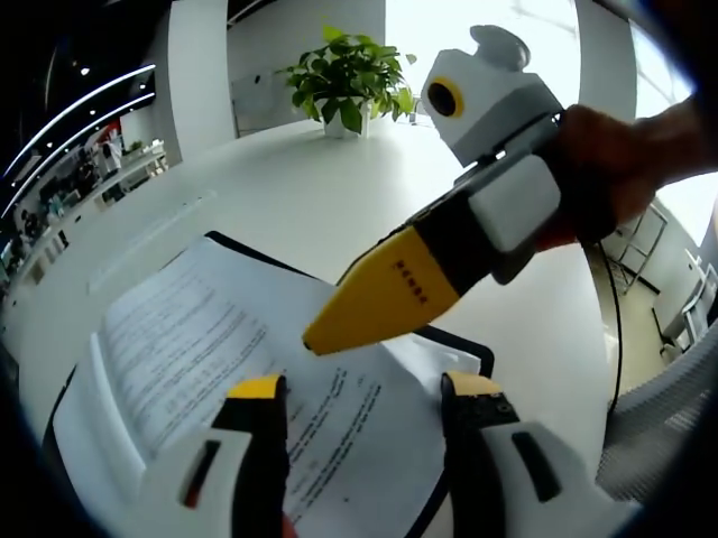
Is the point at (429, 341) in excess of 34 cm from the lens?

No.

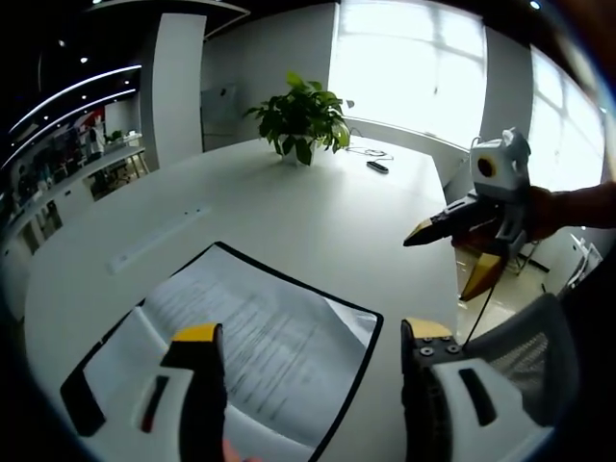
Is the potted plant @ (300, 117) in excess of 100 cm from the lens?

No.

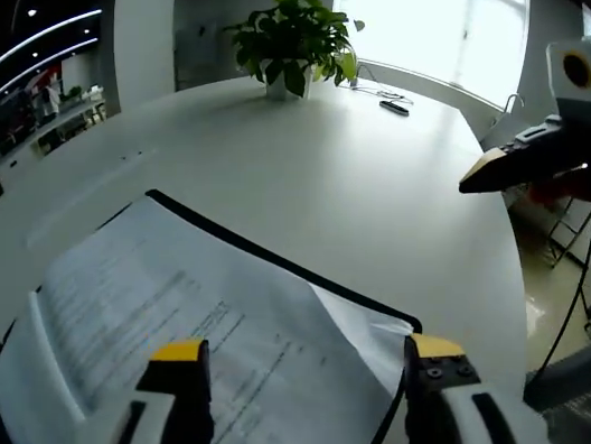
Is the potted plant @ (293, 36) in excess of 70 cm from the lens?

No.

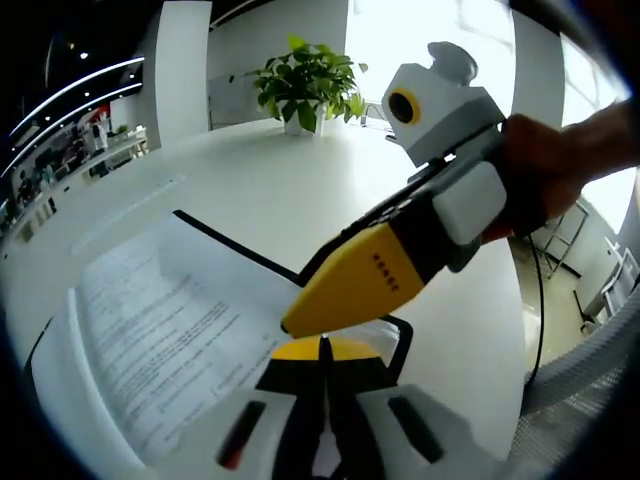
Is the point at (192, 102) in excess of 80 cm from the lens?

Yes.

